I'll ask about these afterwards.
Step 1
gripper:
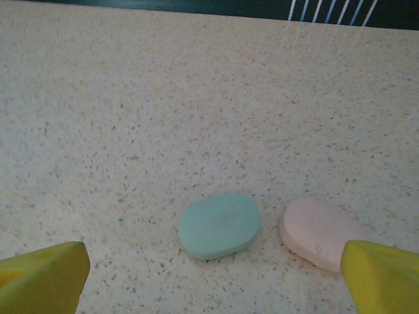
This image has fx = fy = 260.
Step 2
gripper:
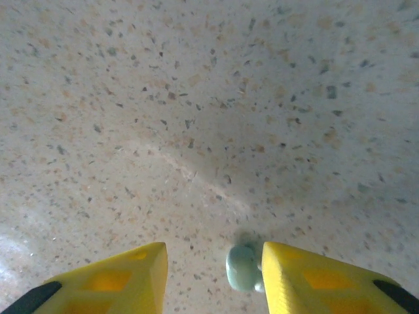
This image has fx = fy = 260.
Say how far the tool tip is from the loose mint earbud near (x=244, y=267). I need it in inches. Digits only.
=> 1.3
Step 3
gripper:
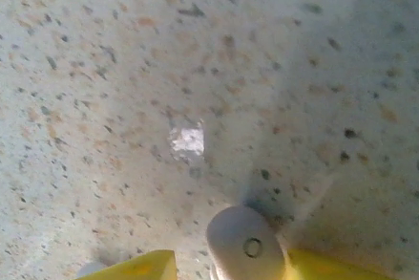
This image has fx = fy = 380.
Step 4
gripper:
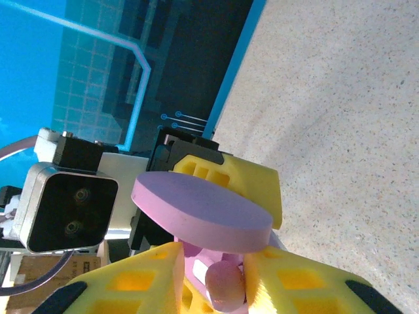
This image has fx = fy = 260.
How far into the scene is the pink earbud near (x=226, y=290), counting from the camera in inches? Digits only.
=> 3.4
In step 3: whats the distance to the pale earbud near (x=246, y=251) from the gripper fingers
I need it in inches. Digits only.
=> 0.6
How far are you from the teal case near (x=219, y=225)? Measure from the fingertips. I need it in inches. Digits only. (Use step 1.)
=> 3.4
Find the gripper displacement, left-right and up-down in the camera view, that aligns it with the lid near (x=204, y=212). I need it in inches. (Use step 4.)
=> 0.1 to the left, then 0.9 up
